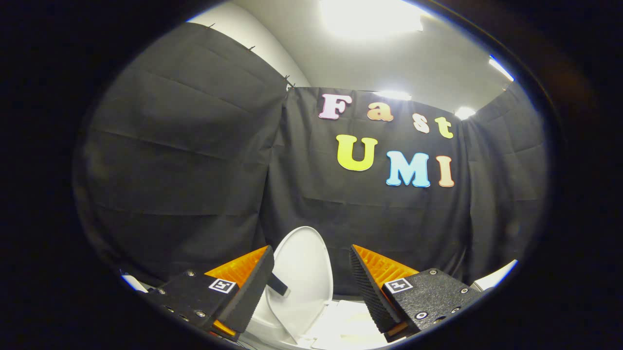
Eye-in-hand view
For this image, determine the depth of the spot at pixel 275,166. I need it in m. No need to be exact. 1.13m
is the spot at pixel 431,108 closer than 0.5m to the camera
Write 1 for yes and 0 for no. 0
